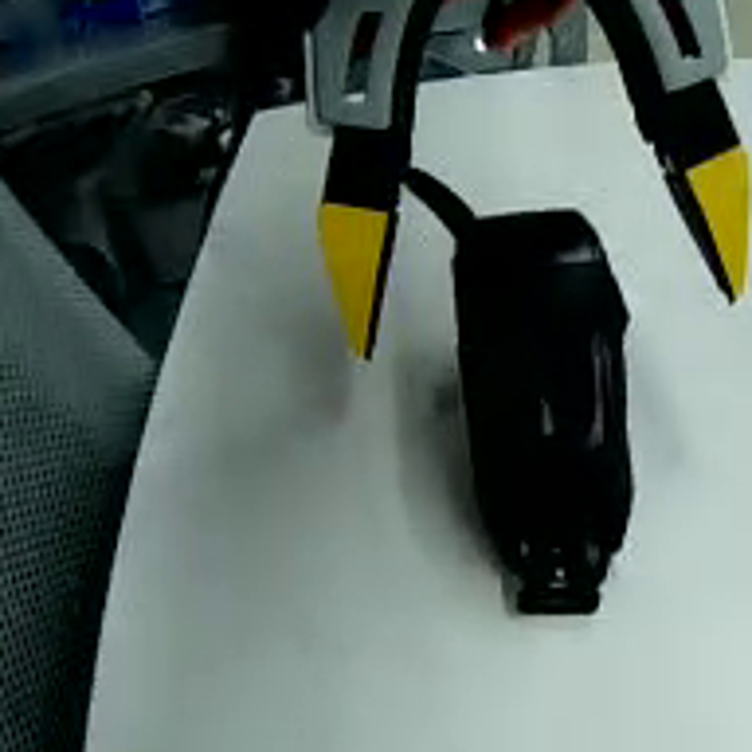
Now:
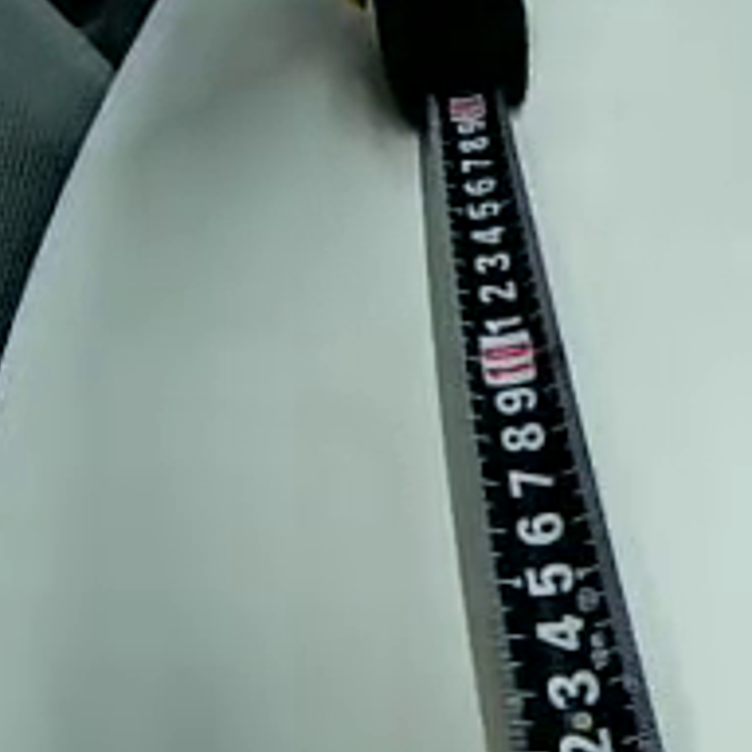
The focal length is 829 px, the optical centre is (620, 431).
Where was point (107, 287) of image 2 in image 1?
[191, 690]
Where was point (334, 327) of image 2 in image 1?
out of view
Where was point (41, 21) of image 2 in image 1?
[77, 297]
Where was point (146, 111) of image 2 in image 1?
[200, 438]
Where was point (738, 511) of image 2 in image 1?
out of view
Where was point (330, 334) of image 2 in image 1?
out of view
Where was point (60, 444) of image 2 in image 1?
out of view
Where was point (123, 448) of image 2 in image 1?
out of view
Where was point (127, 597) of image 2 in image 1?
out of view
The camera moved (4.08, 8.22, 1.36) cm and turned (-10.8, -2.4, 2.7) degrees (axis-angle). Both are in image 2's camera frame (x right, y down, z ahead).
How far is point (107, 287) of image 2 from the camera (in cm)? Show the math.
Same point in image 1: (191, 690)
Lens distortion: too large to triangulate
Estimated depth ≈ 21.0 cm
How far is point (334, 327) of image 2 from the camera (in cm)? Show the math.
Same point in image 1: out of view, so can't triangulate
Estimated depth ≈ 19.3 cm
